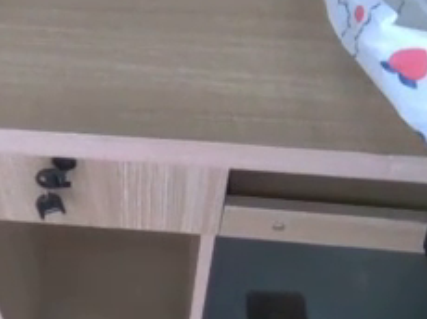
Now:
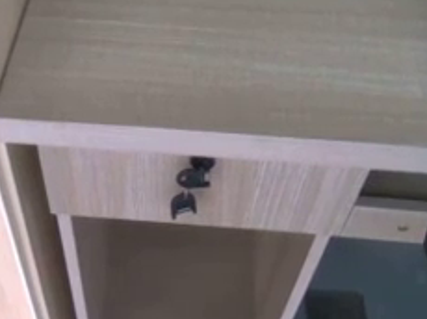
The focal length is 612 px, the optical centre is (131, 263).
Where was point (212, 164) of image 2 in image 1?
[74, 164]
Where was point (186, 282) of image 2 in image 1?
[119, 284]
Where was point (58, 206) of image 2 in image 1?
out of view
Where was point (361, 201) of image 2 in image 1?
[229, 200]
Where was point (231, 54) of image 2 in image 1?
[92, 55]
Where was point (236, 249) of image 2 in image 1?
[171, 250]
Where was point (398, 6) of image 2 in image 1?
[269, 6]
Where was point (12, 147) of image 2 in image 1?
out of view
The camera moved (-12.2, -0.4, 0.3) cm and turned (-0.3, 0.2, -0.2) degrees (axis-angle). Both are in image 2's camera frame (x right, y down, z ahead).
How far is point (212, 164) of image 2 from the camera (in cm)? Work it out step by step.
Match in image 1: (74, 164)
Lens distortion: small
With the camera's turn undone = (74, 164) rotated by (0.3, -0.2, 0.2) degrees = (72, 160)
Shift in x = 72 - 212 = -140 px
Pixels from centre = 72 - 131 = -59 px
Depth = (focal length * move right - pixels from centre * move ahead) / shift = (612 * (-12.2) - (-59) * 0.3) / (-140) = (-7466.4 - (-17.7)) / (-140) = -7448.7 / (-140) = 53.2 cm
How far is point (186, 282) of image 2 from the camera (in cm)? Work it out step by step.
Match in image 1: (119, 284)
Lens distortion: small
With the camera's turn undone = (119, 284) rotated by (0.3, -0.2, 0.2) degrees = (117, 281)
Shift in x = 117 - 186 = -69 px
Pixels from centre = 117 - 131 = -14 px
Depth = (focal length * move right - pixels from centre * move ahead) / shift = (612 * (-12.2) - (-14) * 0.3) / (-69) = (-7466.4 - (-4.2)) / (-69) = -7462.2 / (-69) = 108.1 cm
